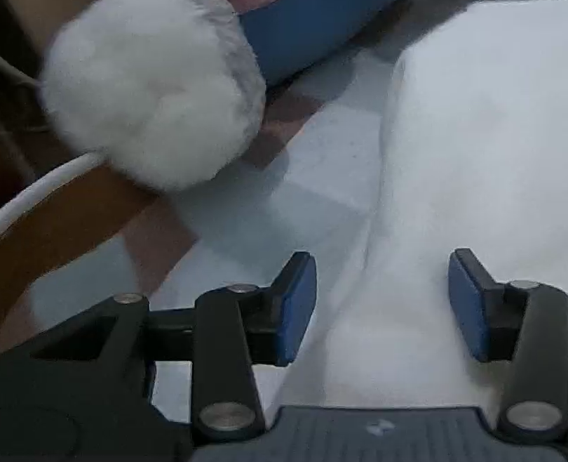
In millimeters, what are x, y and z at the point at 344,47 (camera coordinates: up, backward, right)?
(135, -365, 43)

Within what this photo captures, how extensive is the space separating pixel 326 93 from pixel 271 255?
0.428ft

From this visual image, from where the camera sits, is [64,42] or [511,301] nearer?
[511,301]

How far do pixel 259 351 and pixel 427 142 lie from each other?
0.081m

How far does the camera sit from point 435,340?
4.95 inches

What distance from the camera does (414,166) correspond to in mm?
147

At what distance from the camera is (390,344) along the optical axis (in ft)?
0.425

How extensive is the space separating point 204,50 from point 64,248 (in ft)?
0.347

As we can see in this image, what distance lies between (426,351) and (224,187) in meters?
0.220

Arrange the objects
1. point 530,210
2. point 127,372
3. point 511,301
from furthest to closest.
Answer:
point 530,210, point 511,301, point 127,372

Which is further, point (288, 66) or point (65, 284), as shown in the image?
point (288, 66)

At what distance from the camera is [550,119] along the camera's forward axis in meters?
0.141

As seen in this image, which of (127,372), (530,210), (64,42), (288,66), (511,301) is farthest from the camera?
(288,66)

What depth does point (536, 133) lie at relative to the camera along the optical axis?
140mm

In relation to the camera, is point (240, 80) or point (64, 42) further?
point (240, 80)

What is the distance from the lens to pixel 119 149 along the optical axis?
0.731 ft

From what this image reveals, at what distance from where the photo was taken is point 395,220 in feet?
0.475

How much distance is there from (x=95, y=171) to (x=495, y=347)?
0.189 m

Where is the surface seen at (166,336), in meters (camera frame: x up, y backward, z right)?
(-0.021, -0.100, -0.023)

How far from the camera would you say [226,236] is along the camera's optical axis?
30.0 centimetres

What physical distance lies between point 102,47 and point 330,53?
0.205 m

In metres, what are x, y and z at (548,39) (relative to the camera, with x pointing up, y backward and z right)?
(0.066, -0.155, 0.092)

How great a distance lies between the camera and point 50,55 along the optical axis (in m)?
0.206
